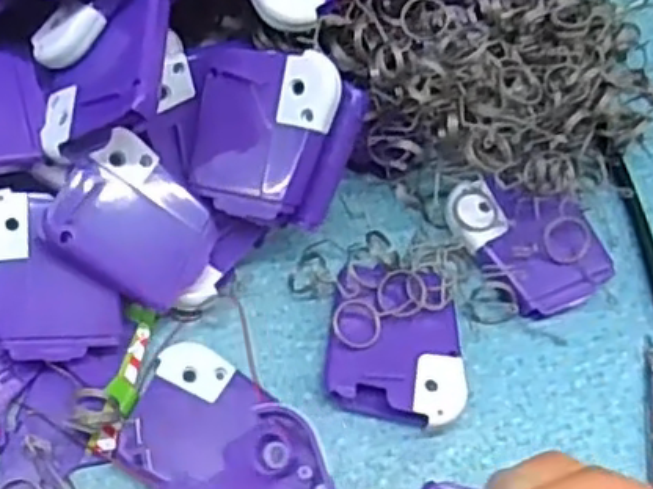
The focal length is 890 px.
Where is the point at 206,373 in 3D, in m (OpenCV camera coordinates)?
(-0.045, 0.048, 0.330)

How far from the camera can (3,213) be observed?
0.314m

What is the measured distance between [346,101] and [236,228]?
65 mm

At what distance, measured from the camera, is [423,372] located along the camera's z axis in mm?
343

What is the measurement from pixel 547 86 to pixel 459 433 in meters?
0.141

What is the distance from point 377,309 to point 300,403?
47 mm

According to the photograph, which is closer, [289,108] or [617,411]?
[289,108]

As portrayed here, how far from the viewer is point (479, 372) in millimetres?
361

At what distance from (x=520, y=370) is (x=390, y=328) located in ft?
0.187

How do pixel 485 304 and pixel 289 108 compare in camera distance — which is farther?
pixel 485 304

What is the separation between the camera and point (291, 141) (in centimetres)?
32.7

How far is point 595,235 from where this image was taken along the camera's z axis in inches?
15.22

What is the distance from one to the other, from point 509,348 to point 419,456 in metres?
0.060

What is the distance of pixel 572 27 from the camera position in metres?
0.389

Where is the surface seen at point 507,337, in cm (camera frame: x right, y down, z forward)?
(7.1, 3.7, 37.2)

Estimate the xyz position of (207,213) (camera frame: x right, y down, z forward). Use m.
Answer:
(-0.045, -0.012, 0.338)

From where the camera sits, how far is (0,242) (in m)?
0.312

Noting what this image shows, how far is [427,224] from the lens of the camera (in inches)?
15.08

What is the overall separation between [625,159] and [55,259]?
25.5cm

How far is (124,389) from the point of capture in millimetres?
323
